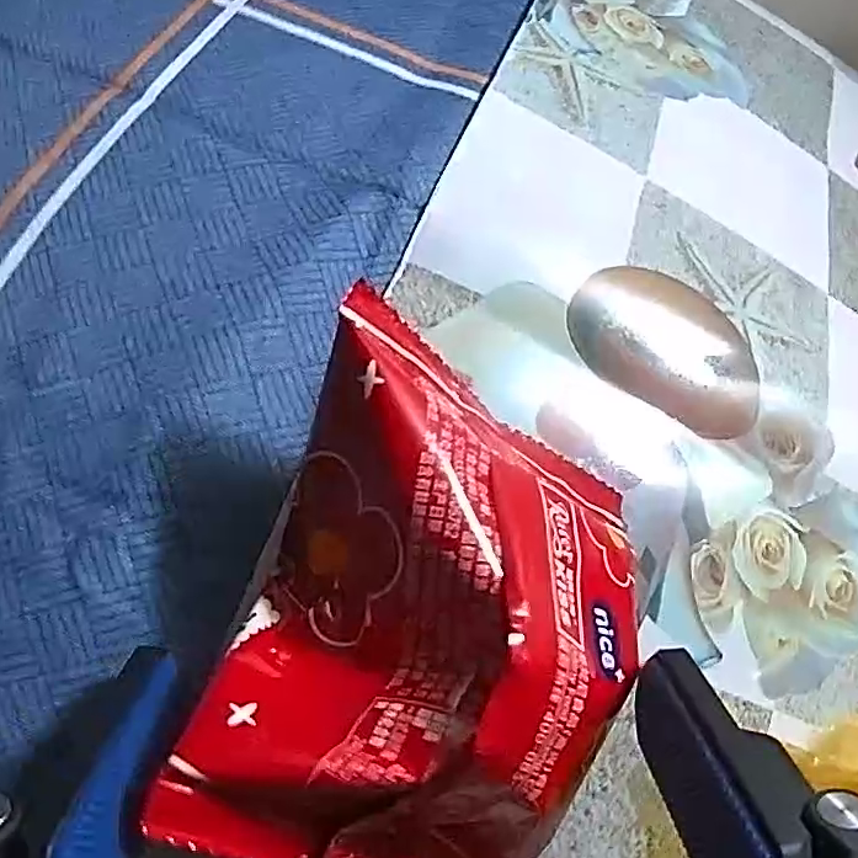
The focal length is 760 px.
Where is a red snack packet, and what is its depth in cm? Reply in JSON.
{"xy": [425, 675], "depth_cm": 9.8}
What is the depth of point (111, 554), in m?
0.126
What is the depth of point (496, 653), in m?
0.095
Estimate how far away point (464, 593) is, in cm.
10.0
